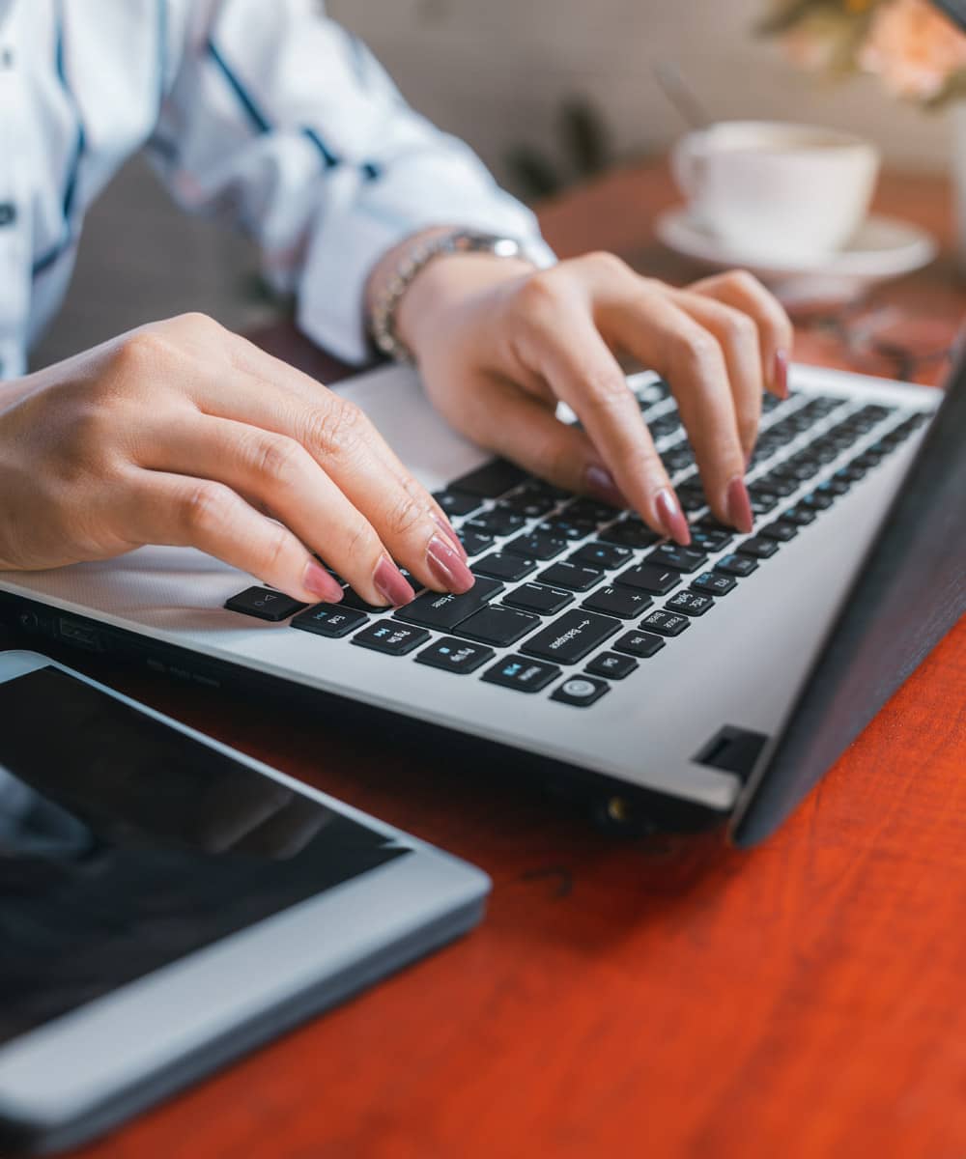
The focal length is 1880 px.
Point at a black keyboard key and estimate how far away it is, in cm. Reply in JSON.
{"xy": [449, 605], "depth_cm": 55.6}
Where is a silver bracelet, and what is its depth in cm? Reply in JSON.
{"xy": [414, 268], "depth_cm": 80.3}
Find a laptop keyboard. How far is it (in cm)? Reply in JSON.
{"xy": [602, 554], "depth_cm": 59.9}
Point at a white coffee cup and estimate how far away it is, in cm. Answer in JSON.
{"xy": [776, 185], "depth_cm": 95.2}
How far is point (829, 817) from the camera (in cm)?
51.9
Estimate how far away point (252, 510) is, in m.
0.547
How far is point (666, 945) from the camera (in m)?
0.478
